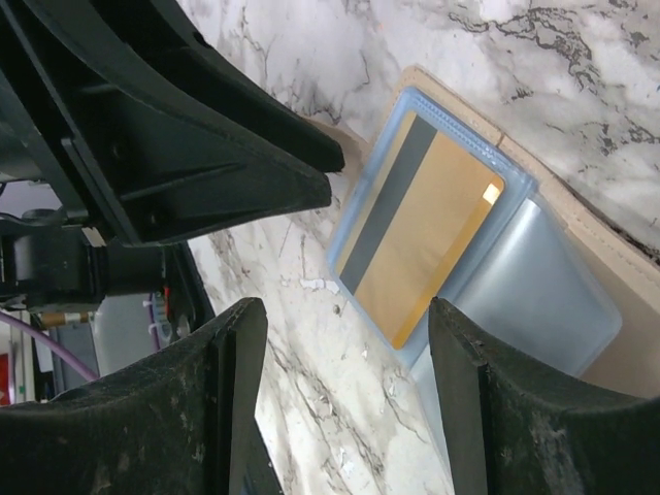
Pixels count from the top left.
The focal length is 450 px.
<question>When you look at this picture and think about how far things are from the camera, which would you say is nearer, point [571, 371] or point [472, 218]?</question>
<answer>Point [571, 371]</answer>
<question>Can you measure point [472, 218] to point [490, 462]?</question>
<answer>0.098 m</answer>
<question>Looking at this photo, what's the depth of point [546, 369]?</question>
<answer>0.082 m</answer>
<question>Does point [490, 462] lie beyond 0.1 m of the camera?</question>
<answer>No</answer>
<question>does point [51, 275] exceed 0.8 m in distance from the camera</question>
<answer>No</answer>
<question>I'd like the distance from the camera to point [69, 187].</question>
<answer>0.175 m</answer>
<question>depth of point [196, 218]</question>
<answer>0.192 m</answer>
